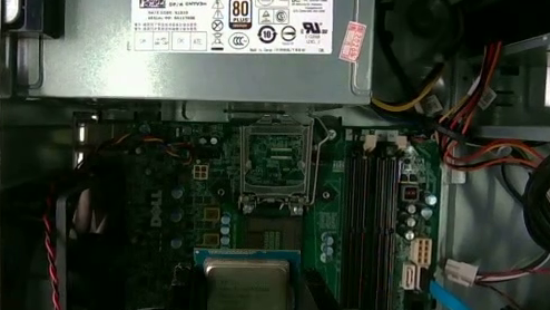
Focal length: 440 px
Query: Estimate, in the real 3D scene, the distance from the socket @ 275,157 to the cpu @ 245,303. A rough figure will do. Don't use digits.
Result: Sixteen centimetres
Query: narrower than 2 centimetres, the socket @ 275,157?
Result: No
Query: What's the distance from my viewpoint to the cpu @ 245,303? A rough figure will do. Don't use digits.
Result: Sixteen centimetres
Query: At what distance from the camera does the socket @ 275,157 appear? A rough figure will do. Don't use digits.
Result: Thirty-one centimetres
